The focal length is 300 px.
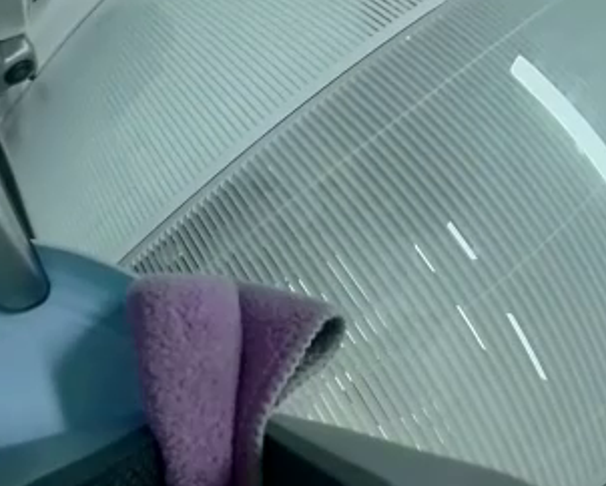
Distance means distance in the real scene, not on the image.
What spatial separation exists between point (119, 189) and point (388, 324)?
2.598ft

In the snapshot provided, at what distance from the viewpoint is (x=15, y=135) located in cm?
95.8

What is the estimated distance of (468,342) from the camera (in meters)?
0.560

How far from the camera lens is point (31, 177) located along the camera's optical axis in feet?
2.894

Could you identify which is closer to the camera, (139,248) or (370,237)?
(370,237)

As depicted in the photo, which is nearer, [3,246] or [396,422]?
[3,246]

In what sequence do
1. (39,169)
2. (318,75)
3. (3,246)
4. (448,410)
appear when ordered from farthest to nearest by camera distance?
(39,169) > (318,75) > (448,410) > (3,246)

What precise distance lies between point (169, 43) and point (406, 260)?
0.933 meters

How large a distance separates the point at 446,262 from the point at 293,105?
1.545ft

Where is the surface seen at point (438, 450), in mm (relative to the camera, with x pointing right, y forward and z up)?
(293, 530, -400)

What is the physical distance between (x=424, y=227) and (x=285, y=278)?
29.9 centimetres

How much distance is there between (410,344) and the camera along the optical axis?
22.80 inches

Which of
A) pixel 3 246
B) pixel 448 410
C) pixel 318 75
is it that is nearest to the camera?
pixel 3 246

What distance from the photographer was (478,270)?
0.580 m

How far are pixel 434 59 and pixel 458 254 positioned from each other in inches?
17.45

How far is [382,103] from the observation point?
66.8cm

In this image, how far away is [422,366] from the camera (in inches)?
22.37

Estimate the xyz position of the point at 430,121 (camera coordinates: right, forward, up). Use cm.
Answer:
(28.1, 64.2, 25.8)

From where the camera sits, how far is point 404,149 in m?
0.644

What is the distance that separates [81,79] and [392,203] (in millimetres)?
1186

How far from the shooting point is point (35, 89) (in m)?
0.967

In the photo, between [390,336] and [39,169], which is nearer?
[390,336]

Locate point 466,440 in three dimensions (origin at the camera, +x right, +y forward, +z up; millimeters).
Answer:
(346, 525, -375)
